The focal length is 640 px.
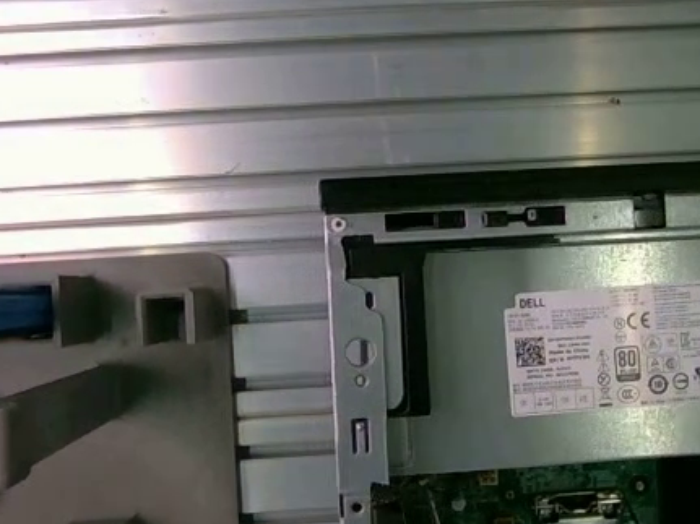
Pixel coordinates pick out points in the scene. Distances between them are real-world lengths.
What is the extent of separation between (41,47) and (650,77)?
367mm

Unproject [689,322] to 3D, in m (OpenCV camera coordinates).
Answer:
(0.119, 0.021, 0.221)

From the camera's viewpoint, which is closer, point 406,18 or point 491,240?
point 491,240

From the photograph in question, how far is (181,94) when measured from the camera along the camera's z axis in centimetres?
38.3

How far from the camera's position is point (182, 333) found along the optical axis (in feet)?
1.197

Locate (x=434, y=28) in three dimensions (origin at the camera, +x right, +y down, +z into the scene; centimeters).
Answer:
(5.1, -14.1, 38.5)

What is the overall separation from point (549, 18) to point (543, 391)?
25.9 centimetres

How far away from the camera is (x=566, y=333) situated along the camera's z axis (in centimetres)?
22.1

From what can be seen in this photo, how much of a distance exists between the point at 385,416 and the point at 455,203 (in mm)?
73

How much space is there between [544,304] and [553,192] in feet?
0.127

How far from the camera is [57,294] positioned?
0.335 m

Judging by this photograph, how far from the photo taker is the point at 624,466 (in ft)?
1.175

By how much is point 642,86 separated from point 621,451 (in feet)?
0.827

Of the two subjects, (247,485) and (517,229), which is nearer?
(517,229)

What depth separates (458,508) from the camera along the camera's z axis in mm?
352

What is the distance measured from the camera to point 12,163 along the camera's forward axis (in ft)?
1.254

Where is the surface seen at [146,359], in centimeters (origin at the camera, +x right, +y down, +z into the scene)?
(-11.7, 5.6, 37.4)

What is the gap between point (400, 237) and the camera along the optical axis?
0.213m

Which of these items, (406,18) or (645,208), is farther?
(406,18)

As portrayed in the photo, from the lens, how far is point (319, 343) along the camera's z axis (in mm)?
378

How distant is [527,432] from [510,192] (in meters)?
0.083
